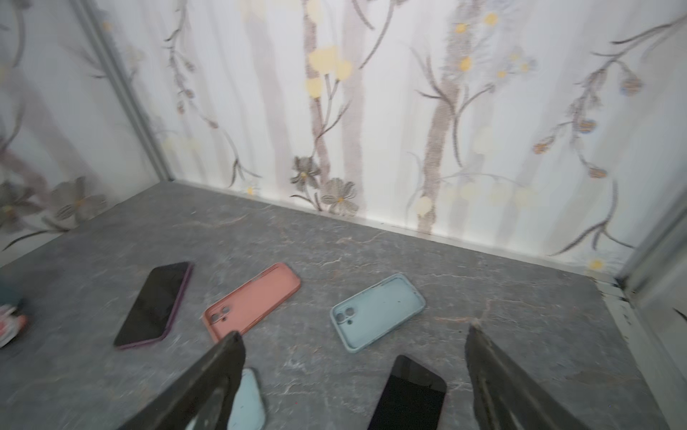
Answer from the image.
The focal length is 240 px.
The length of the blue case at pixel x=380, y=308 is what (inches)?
Somewhere around 6.0 inches.

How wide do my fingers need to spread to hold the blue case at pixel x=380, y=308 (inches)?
Something like 2.9 inches.

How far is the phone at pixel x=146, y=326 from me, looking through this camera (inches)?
About 14.9 inches.

